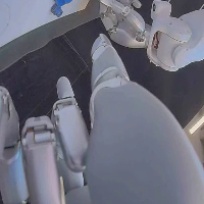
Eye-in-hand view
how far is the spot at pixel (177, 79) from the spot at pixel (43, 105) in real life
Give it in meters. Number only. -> 1.018
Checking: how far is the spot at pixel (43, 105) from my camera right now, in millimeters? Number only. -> 795
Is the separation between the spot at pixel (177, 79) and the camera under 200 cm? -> yes
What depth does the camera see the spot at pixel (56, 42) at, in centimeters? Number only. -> 97.4
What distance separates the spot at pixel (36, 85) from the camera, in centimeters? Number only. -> 80.1
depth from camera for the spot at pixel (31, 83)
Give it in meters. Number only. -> 0.783
